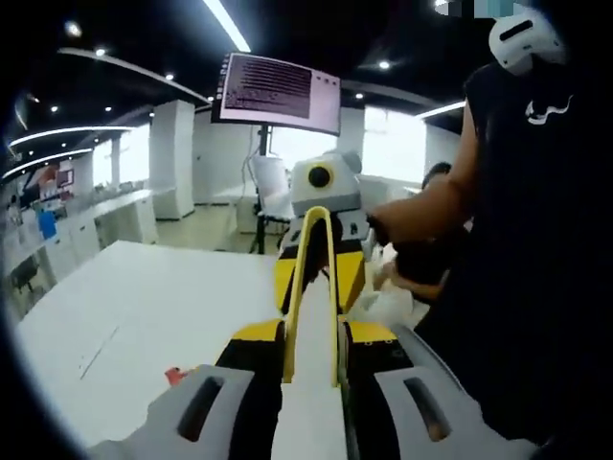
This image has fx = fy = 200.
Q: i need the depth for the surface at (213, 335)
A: 39.0cm
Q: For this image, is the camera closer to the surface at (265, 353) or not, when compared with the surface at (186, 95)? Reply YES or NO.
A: YES
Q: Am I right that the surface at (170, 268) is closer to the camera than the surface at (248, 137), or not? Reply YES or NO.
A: YES
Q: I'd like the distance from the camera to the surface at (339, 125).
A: 90.5cm
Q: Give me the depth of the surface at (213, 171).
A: 428.9cm
